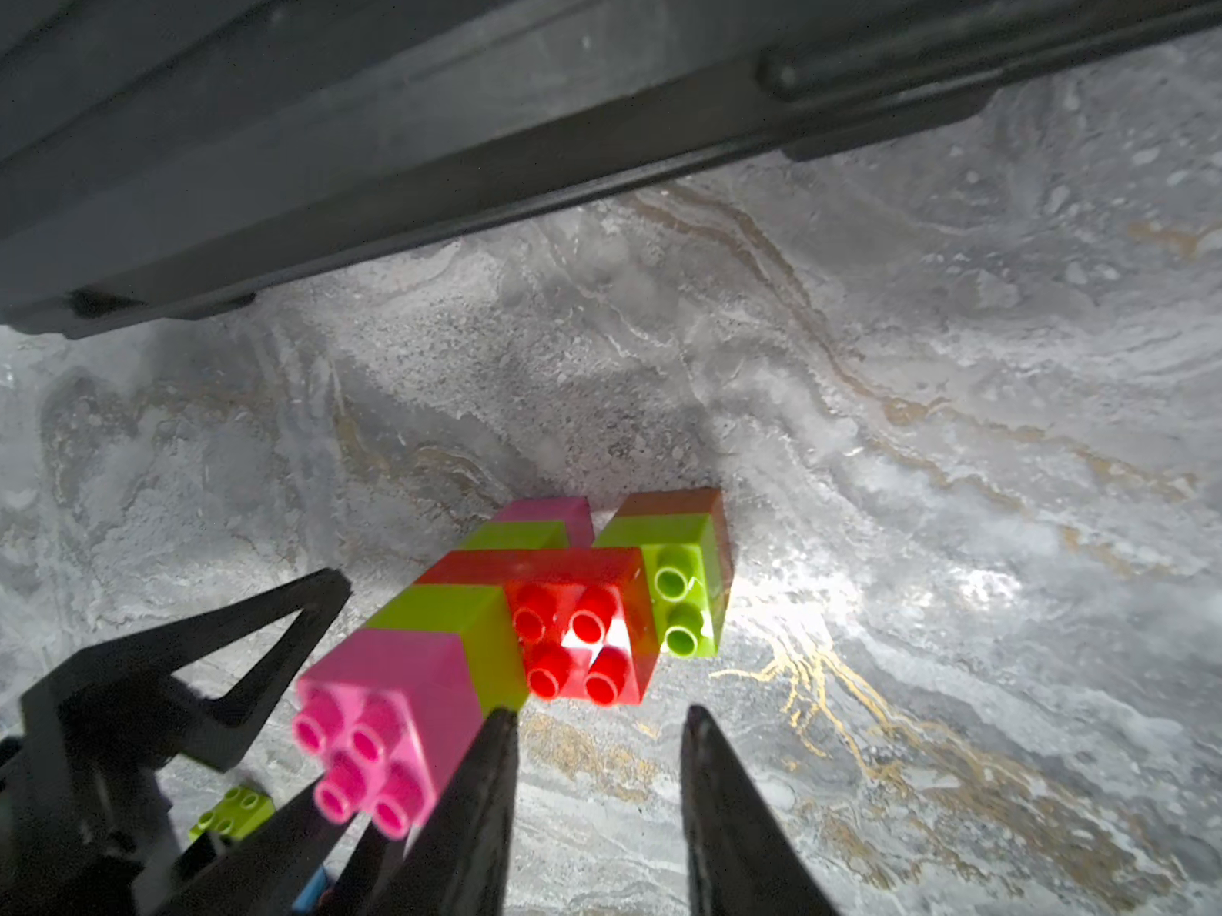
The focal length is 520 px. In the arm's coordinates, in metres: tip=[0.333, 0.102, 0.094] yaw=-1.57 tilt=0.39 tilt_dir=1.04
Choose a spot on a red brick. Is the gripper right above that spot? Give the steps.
Red brick: pixel (578, 631)
Where the gripper would land: (655, 624)
Offset right in the picture ≈ -0.016 m
Offset up in the picture ≈ 0.001 m
Picture right, in the arm's axes = (cos(yaw), sin(yaw)) = (cos(-1.57), sin(-1.57)) = (0.001, -1.000)
Picture up, in the arm's axes = (-sin(yaw), cos(yaw)) = (1.000, 0.001)
Move = offset right * picture right + offset up * picture up = -0.016 * (0.001, -1.000) + 0.001 * (1.000, 0.001) = (0.001, 0.016) m
New position = tip + move = (0.333, 0.102) + (0.001, 0.016) = (0.334, 0.118) m
Length of the move = sqrt(0.001^2 + 0.016^2) = 0.016 m
Lined up (within 0.02 m)? 0.016 < 0.02, so yes
